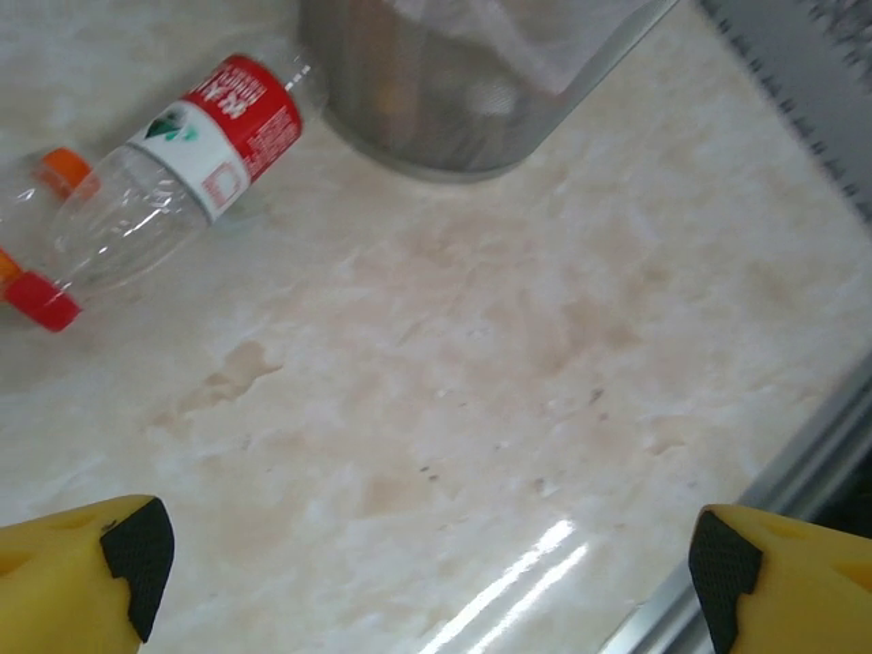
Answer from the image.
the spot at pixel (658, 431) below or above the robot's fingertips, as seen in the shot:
above
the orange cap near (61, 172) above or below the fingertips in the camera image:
above
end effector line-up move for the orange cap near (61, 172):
left 0.210 meters, up 0.021 meters
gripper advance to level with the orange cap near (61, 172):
0.239 meters
